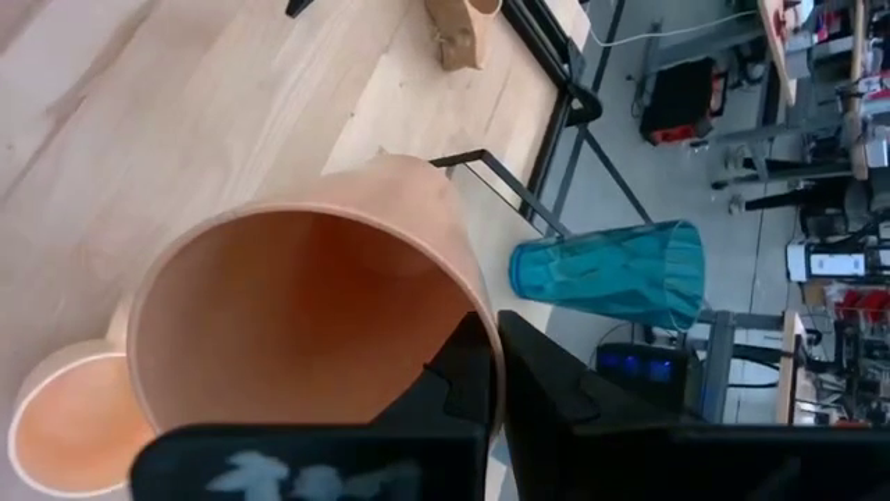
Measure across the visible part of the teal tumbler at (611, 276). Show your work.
True span ≈ 17.0 cm
Opposite edges: (509, 276), (704, 276)
Apparent span = 704 − 509 = 195 px
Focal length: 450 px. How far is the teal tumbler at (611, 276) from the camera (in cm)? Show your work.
Distance = focal length × true span / apparent span = 450 × 17.0 / 195 = 39.2 cm
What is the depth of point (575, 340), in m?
2.418
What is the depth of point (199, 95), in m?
0.389
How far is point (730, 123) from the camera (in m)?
3.514
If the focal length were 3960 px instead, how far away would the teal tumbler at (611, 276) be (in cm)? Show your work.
Distance = focal length × true span / apparent span = 3960 × 17.0 / 195 = 345.2 cm
